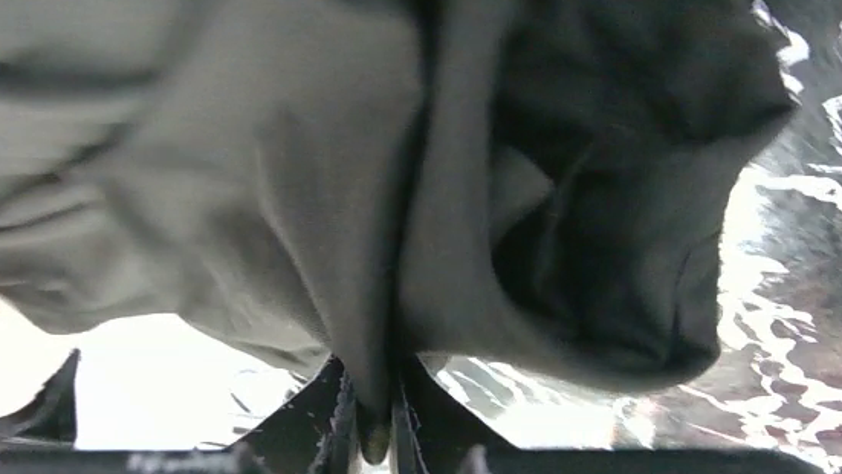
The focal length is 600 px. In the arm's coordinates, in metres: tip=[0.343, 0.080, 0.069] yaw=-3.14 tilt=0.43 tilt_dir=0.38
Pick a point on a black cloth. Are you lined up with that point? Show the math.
Black cloth: at (365, 124)
Where the gripper would land: (450, 177)
Offset right in the picture ≈ -0.020 m
Offset up in the picture ≈ 0.027 m
Picture right, in the arm's axes = (cos(yaw), sin(yaw)) = (cos(-3.14), sin(-3.14)) = (-1.000, -0.002)
Picture up, in the arm's axes = (-sin(yaw), cos(yaw)) = (0.002, -1.000)
Move = offset right × picture right + offset up × picture up = -0.020 × (-1.000, -0.002) + 0.027 × (0.002, -1.000) = (0.020, -0.027) m
Goal = tip + move = (0.343, 0.080) + (0.020, -0.027) = (0.363, 0.053) m
Distance to move = √(0.020² + (-0.027)²) = 0.034 m
Lined up (within 0.02 m)? 0.034 ≥ 0.02, so no
